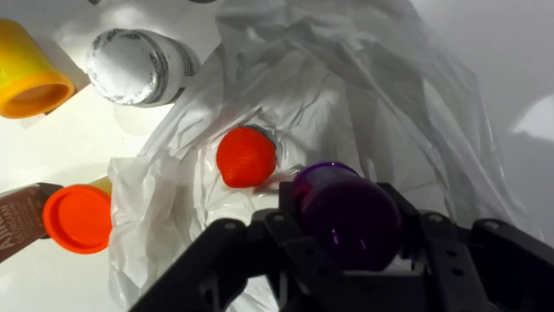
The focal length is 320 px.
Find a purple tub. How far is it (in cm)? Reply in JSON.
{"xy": [348, 225], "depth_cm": 12.9}
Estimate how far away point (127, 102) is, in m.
0.173
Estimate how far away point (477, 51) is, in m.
0.239
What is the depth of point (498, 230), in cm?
11.4
